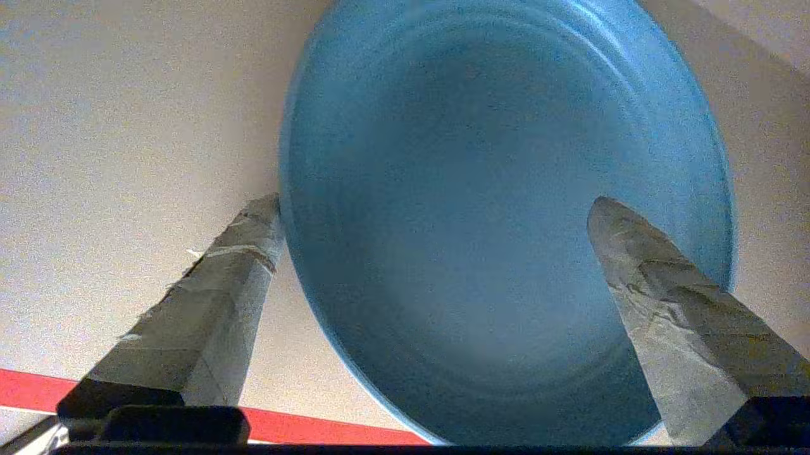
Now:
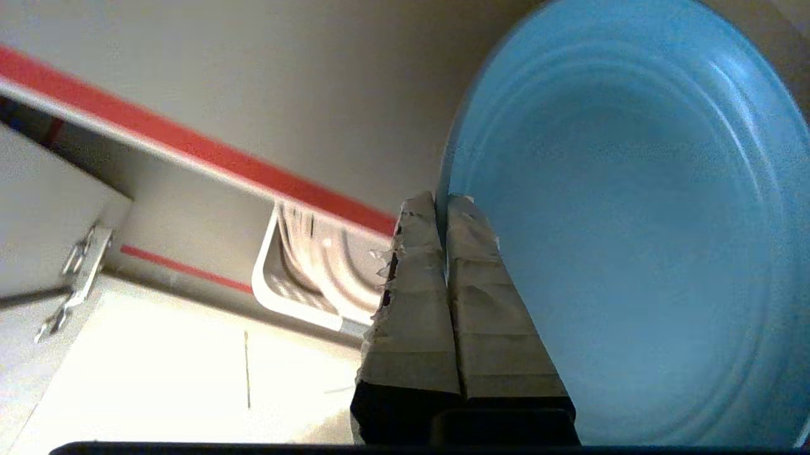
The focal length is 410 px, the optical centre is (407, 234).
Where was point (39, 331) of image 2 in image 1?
out of view
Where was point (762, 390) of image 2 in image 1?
out of view
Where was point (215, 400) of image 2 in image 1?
out of view
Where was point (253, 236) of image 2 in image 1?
hidden
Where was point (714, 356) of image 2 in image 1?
out of view
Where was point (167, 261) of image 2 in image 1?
hidden
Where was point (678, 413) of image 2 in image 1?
out of view
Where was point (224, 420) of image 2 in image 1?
out of view
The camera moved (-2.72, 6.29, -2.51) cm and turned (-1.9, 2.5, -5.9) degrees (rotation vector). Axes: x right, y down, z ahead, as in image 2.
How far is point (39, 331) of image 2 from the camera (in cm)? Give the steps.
In image 1: out of view, so can't triangulate
Estimated depth ≈ 34.3 cm
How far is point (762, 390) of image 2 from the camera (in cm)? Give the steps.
In image 1: out of view, so can't triangulate
Estimated depth ≈ 17.5 cm
